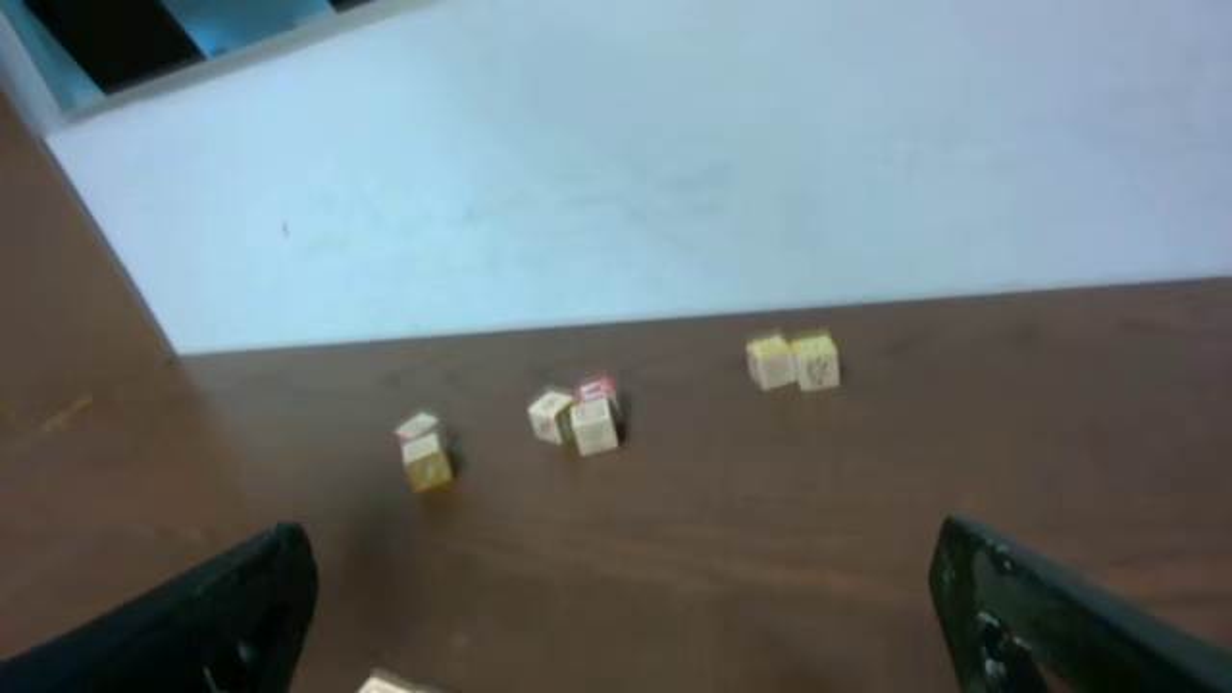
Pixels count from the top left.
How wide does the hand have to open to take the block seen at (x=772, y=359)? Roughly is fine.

Around 4 cm across.

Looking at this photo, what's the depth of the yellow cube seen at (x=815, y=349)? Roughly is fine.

49 cm from the camera.

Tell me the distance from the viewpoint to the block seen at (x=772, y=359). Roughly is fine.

Maybe 50 cm.

